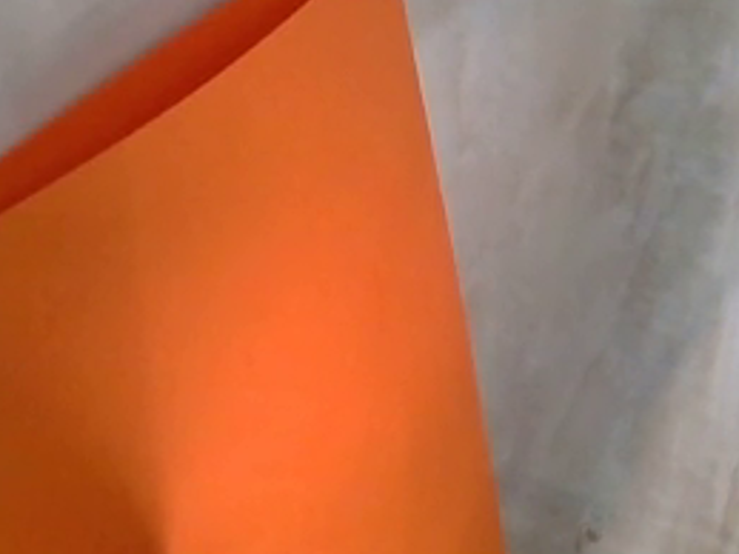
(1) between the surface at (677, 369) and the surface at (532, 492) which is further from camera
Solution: The surface at (677, 369).
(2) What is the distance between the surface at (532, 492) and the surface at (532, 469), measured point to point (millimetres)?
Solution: ~4 millimetres.
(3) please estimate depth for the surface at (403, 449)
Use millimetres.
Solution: ~126 millimetres.
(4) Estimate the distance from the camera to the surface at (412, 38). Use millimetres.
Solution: ~113 millimetres.
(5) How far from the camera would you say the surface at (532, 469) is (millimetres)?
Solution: ~161 millimetres.
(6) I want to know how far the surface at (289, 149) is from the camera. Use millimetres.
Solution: ~99 millimetres.
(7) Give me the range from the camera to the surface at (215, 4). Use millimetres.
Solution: ~88 millimetres.
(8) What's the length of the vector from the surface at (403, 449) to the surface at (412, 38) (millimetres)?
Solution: ~44 millimetres.
